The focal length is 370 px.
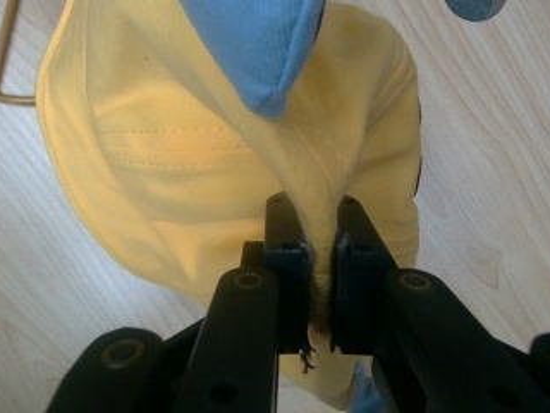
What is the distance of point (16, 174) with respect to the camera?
23.4 cm

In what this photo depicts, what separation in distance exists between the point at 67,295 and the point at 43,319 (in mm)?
22

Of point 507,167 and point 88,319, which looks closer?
point 88,319

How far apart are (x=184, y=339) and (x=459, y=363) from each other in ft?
0.15

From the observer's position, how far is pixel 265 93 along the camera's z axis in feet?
0.25

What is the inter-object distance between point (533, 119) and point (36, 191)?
1.124ft

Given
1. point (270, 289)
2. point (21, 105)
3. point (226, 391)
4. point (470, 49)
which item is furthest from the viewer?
point (470, 49)

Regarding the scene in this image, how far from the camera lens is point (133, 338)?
0.06 m

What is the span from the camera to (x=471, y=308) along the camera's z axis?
273mm

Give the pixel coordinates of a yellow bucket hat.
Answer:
(193, 162)

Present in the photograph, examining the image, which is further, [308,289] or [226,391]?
[308,289]

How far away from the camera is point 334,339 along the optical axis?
0.278 ft

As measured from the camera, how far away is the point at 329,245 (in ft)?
0.28

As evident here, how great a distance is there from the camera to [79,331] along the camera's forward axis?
245 millimetres

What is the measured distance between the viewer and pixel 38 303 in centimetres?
24.1

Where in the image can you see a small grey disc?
(476, 6)

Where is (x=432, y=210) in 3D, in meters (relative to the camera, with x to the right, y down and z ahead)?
(0.111, 0.003, 0.264)

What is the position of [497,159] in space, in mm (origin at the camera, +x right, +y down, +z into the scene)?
(159, -34, 266)

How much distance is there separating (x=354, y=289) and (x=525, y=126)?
259 millimetres
